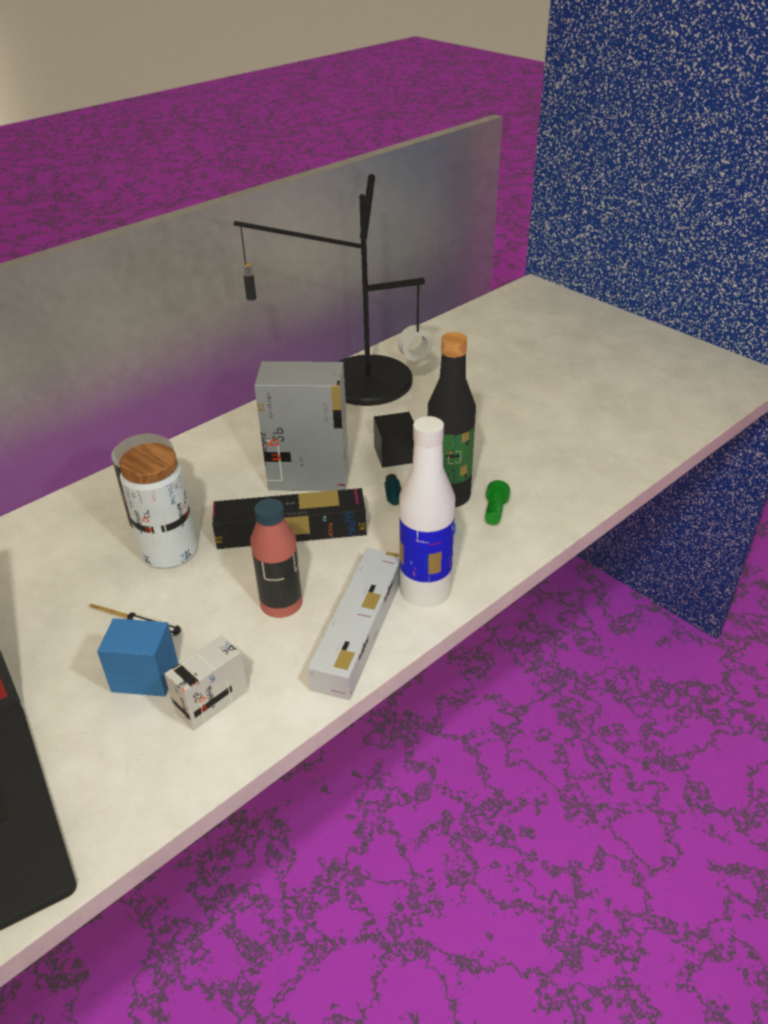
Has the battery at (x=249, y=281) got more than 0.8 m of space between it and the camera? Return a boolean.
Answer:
True
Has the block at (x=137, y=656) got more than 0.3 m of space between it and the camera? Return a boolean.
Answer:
True
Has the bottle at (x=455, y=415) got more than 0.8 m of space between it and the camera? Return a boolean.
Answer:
True
